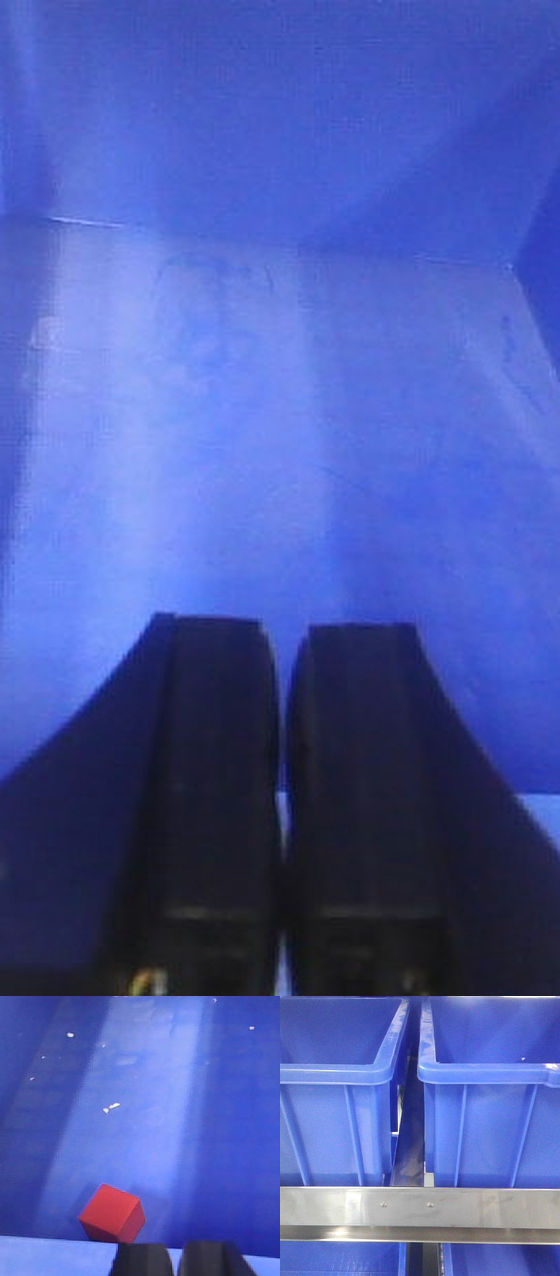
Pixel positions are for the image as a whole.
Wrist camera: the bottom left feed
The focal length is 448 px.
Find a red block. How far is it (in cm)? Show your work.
Position in the image: (111, 1213)
Edges: (87, 1204), (139, 1230)
Size in pixels = √((139 - 87)² + (1230 - 1204)²) = 58 px
Real size ≈ 4.7 cm
Distance from the camera = focal length × real size / size in pixels = 448 × 4.7 / 58 = 36.3 cm
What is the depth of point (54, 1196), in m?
0.396
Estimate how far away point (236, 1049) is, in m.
0.506
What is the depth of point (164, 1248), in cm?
10.4
